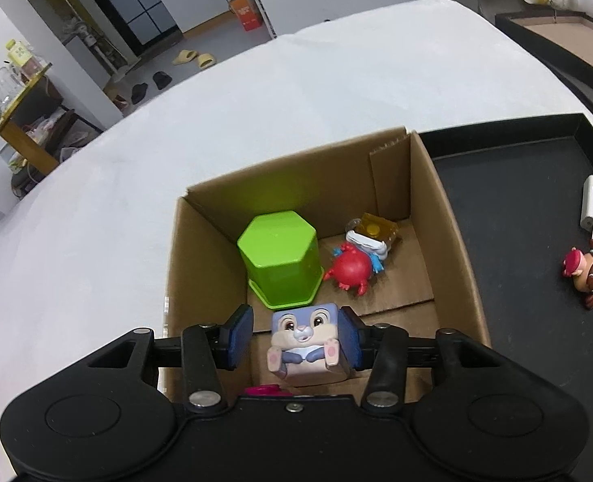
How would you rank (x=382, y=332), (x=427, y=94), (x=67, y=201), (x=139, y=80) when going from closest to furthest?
1. (x=382, y=332)
2. (x=427, y=94)
3. (x=67, y=201)
4. (x=139, y=80)

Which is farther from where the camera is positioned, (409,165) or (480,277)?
(480,277)

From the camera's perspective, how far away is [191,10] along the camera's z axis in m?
1.932

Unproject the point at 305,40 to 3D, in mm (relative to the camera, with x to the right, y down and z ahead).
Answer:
(17, -373, 476)

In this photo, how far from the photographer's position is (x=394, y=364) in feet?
0.234

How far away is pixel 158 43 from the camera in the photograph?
2.445 metres

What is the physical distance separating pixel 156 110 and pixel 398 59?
47.5cm

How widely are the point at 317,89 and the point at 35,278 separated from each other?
633 mm

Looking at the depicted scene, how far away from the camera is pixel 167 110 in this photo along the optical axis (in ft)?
1.712

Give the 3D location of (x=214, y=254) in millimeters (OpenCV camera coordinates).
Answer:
(-62, 10, 222)

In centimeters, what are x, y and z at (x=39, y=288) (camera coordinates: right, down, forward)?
(-49.5, 9.0, 42.2)

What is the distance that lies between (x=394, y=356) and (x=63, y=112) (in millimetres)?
1908

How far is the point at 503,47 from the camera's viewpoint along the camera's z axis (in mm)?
318

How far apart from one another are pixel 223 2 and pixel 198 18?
0.265 m

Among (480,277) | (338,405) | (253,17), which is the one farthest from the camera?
(253,17)

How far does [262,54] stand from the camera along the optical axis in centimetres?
50.0

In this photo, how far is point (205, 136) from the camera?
42.3 cm

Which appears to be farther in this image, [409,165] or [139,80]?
[139,80]

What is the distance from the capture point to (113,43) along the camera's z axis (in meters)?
2.279

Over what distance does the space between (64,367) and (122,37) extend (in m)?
3.432

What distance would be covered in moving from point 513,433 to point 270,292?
0.185m

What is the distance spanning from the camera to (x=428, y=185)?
159 millimetres

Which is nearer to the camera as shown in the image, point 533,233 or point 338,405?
point 338,405
